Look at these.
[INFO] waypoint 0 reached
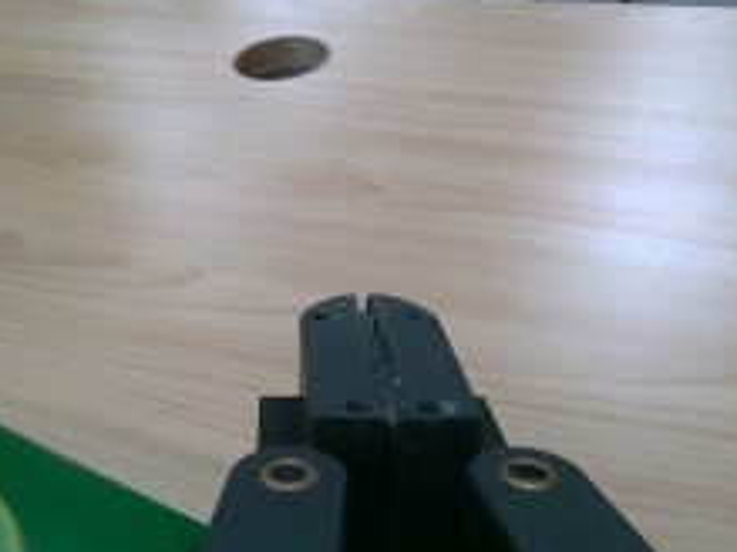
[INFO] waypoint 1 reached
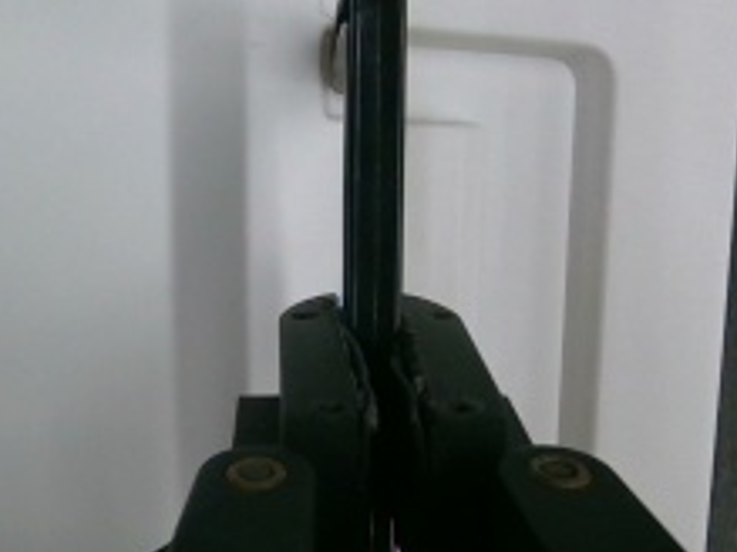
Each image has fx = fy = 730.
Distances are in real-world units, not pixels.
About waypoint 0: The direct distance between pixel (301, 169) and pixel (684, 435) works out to 172 mm.
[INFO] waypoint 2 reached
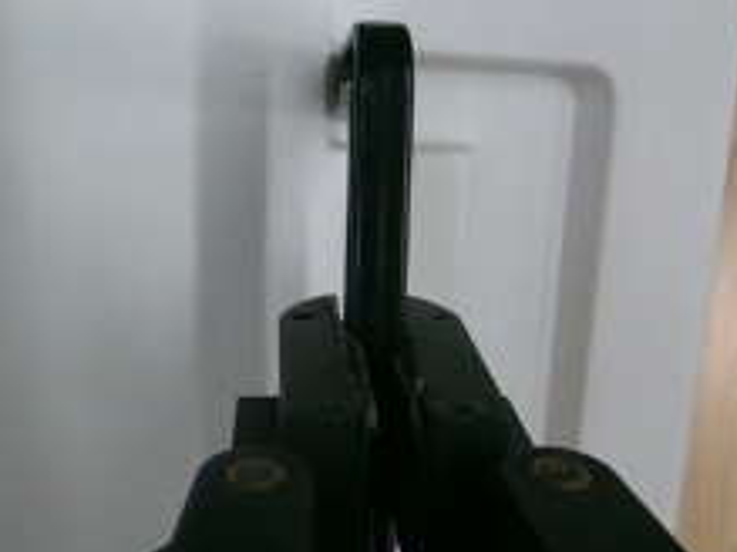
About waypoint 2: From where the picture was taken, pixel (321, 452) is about 77 mm away.
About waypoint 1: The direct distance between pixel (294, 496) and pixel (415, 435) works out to 18 mm.
